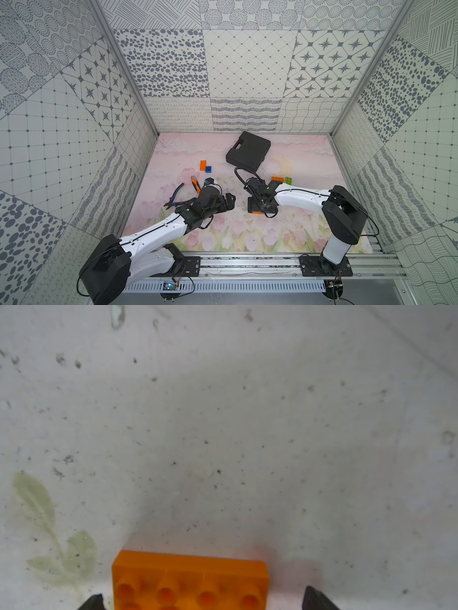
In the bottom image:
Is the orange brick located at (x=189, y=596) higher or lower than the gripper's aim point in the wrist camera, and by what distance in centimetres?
up: 0.2
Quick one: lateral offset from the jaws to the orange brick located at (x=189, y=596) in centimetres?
left: 0.6
